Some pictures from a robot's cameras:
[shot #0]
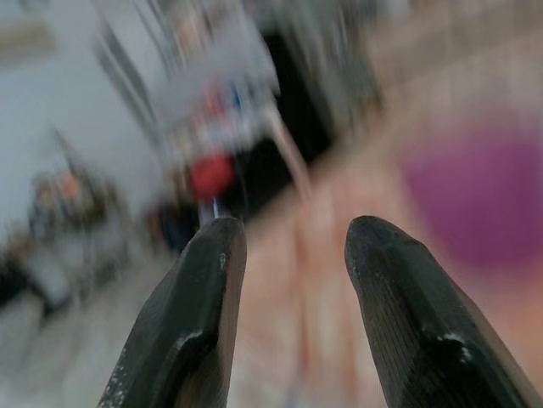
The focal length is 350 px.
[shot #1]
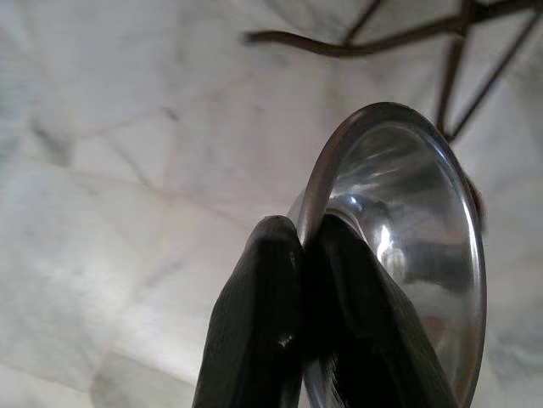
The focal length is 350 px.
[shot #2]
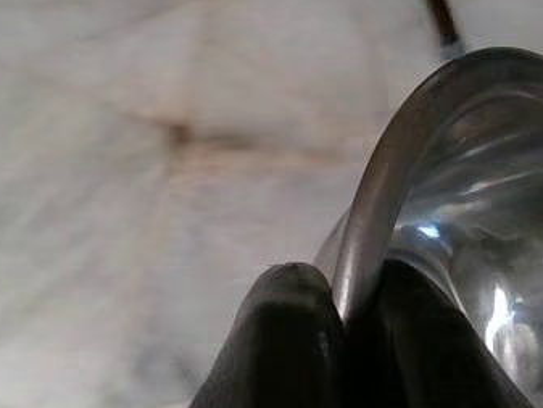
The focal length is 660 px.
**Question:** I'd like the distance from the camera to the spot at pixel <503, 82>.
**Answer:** Approx. 4.6 inches.

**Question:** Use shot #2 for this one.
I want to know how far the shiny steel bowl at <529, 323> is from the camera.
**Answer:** Approx. 6.3 inches.

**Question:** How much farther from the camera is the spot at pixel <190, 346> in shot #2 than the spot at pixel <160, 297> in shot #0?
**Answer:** 23.1 inches.

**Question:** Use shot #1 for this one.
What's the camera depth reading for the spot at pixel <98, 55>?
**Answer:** Approx. 31.3 inches.

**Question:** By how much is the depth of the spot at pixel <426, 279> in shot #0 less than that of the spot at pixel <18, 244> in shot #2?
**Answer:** 22.8 inches.

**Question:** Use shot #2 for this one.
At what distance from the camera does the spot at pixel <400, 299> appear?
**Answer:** Approx. 3.1 inches.

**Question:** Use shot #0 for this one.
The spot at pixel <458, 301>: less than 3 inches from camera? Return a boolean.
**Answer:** True

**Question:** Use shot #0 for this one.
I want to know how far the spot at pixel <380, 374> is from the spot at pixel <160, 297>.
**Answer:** Approx. 2.0 inches.

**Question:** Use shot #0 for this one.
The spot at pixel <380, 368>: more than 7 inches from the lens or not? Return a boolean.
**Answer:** False

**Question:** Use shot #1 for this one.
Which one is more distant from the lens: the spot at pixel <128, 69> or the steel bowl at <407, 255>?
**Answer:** The spot at pixel <128, 69>.

